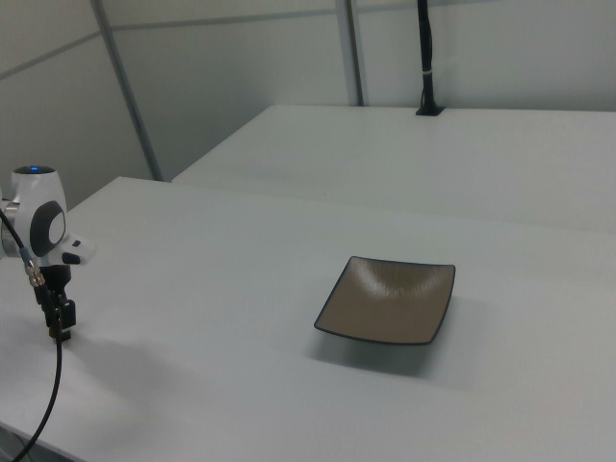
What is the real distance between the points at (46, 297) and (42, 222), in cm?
22.5
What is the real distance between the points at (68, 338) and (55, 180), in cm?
33.1
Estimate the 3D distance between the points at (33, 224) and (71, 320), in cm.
26.1
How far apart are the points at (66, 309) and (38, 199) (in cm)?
23.8
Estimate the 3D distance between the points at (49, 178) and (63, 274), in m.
0.198
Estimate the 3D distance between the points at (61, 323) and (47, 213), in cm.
26.0
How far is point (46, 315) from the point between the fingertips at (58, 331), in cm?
4.2
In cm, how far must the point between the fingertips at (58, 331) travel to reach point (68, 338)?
4.4
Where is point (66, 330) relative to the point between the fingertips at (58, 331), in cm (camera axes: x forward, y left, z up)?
-3.8, -3.3, 0.8
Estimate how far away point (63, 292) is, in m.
1.128
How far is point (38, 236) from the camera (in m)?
0.963
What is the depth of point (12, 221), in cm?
95.0
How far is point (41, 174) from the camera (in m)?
1.018
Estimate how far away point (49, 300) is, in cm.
113.3
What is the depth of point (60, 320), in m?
1.143
